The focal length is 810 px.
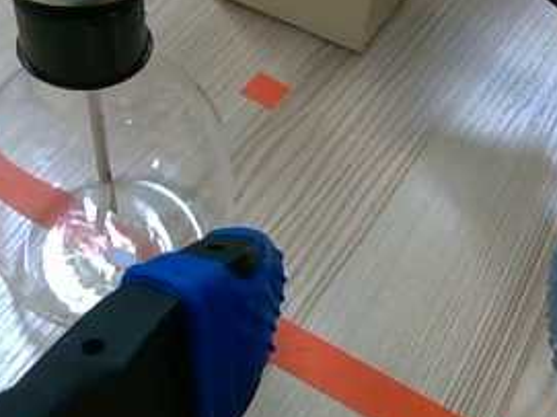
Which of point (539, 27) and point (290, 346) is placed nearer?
point (290, 346)

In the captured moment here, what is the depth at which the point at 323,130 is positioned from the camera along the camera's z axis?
0.391m

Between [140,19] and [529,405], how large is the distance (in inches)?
8.02

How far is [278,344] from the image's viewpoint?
12.66 inches

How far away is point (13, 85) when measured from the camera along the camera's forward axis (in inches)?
10.62

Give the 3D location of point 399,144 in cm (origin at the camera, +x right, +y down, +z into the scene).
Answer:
(5.9, -3.1, 38.7)

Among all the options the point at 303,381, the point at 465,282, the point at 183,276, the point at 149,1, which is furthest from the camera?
the point at 149,1

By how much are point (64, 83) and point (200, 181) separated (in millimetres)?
62

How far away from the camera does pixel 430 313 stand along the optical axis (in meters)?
0.333

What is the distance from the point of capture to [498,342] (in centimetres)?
32.6

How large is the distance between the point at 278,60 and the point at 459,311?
164 mm

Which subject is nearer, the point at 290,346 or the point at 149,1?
the point at 290,346

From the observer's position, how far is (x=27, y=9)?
22.6 centimetres

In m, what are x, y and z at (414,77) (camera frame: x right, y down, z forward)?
(0.071, -0.068, 0.416)

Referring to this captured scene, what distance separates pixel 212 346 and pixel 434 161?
0.286 m

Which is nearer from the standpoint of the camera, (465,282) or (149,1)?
(465,282)

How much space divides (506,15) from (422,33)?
0.177ft

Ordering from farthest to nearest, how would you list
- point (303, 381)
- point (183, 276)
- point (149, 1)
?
point (149, 1) > point (303, 381) > point (183, 276)

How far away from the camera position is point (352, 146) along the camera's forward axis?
1.266 feet

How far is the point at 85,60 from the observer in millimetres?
239

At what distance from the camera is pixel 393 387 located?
0.312 meters

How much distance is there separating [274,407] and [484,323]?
0.095 metres

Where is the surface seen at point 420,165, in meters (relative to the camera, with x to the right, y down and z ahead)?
(0.068, -0.020, 0.381)
